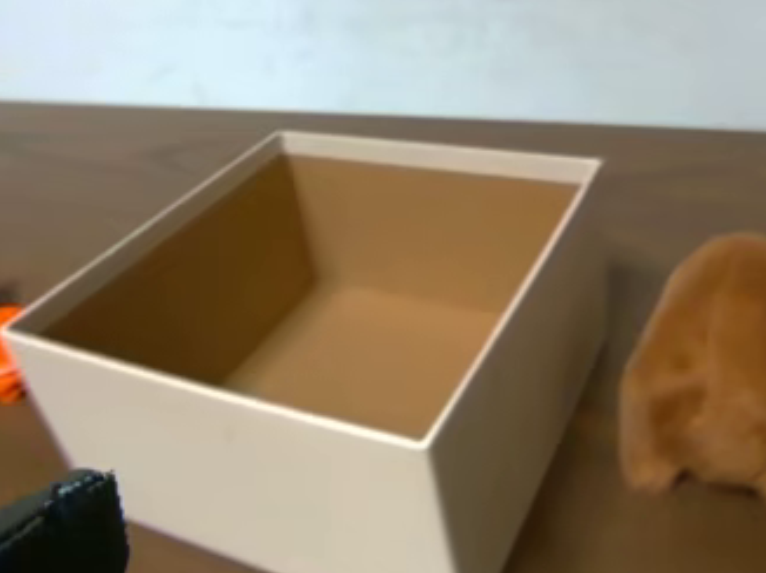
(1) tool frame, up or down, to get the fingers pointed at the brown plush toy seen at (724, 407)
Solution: down
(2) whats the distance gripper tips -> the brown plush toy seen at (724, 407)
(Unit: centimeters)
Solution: 21.0
